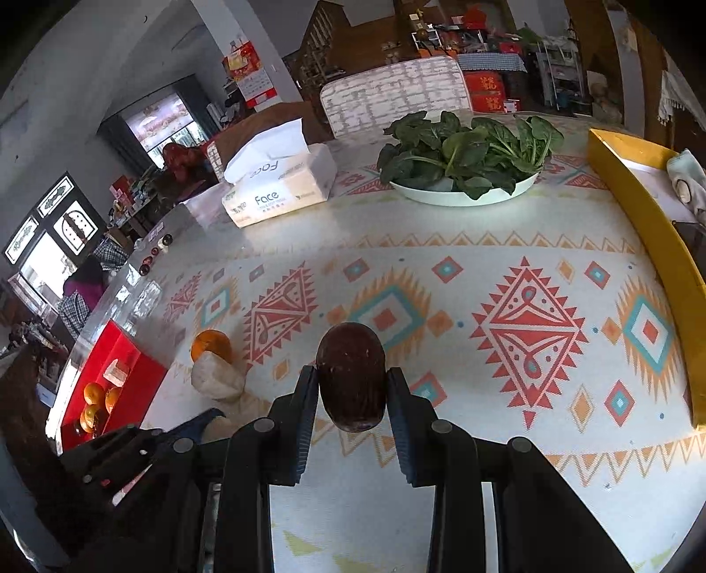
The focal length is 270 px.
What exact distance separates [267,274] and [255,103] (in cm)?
266.8

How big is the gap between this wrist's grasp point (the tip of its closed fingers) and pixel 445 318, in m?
0.070

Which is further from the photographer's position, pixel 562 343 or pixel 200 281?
pixel 200 281

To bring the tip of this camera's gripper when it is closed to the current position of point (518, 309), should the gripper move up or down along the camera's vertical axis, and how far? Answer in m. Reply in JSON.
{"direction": "up", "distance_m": 0.034}

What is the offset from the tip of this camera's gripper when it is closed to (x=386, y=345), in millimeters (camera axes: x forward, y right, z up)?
(32, 22, 12)

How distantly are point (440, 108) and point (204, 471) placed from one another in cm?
81.5

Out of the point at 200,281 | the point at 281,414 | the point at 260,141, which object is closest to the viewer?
the point at 281,414

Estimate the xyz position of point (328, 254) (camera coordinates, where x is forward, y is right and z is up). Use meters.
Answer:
(0.240, -0.018, 0.045)

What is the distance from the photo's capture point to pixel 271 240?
30.0cm

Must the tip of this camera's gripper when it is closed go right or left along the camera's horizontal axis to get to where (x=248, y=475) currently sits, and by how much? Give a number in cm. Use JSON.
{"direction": "left", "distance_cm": 2.8}

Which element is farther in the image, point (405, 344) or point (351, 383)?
point (405, 344)

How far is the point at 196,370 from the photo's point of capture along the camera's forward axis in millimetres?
164

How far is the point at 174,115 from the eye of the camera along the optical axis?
387.0 cm

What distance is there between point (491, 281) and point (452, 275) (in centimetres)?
2.7

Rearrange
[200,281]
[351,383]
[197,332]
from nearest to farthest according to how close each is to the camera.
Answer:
1. [351,383]
2. [197,332]
3. [200,281]

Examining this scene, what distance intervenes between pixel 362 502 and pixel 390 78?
831mm

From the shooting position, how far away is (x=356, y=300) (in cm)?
19.3

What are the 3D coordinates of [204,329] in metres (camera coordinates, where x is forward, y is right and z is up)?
(0.245, -0.145, -0.025)

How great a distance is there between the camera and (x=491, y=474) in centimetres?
6.2

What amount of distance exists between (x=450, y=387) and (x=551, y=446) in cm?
6.5

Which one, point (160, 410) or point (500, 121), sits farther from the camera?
point (500, 121)

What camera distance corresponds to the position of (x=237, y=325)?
0.227m

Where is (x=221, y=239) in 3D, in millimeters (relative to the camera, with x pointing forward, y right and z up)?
(372, -193, 100)

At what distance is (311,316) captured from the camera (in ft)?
0.656

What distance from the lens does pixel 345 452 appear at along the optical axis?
129 mm

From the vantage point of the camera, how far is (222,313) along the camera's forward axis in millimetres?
249
